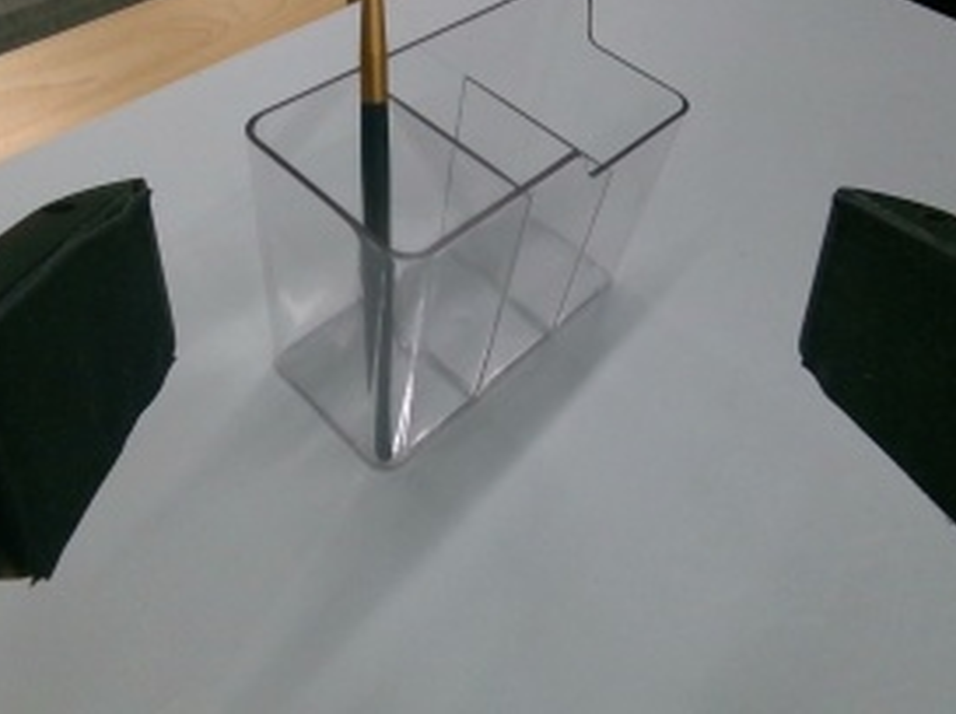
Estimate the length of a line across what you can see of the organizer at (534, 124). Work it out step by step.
Real size ≈ 14.4 cm
Edges: (273, 336), (608, 50)
Size in the image = √((608 - 273)² + (336 - 50)²) = 440 px
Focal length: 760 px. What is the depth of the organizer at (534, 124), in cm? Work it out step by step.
Distance from the camera = focal length · real size / size in the image = 760 · 14.4 / 440 = 24.9 cm
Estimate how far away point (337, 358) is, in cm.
21.7
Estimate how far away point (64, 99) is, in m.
0.37
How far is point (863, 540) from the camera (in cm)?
24.3
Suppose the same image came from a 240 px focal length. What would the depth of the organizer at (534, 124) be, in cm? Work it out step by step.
Distance from the camera = focal length · real size / size in the image = 240 · 14.4 / 440 = 7.9 cm
